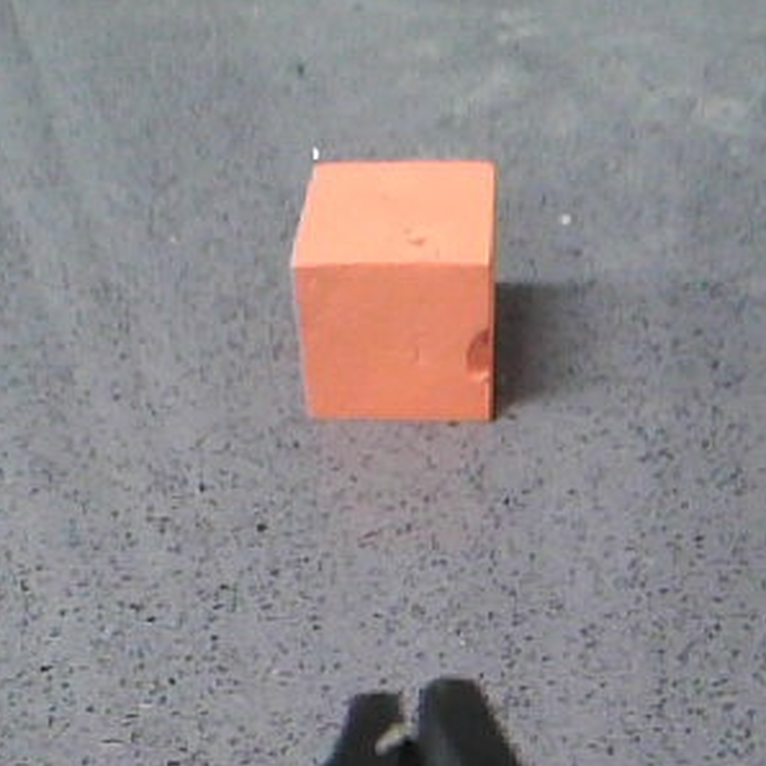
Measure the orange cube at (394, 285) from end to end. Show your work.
Real size ≈ 8.4 cm
Endpoints: (394, 160), (394, 420)
Size in the image = 420 − 160 = 260 px
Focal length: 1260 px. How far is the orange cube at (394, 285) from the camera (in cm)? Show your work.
Distance = focal length × real size / size in the image = 1260 × 8.4 / 260 = 40.7 cm
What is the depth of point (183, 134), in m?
0.556
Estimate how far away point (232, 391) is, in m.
0.424
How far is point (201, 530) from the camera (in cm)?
37.6
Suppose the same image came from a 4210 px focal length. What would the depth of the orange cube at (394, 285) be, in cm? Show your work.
Distance = focal length × real size / size in the image = 4210 × 8.4 / 260 = 136.0 cm
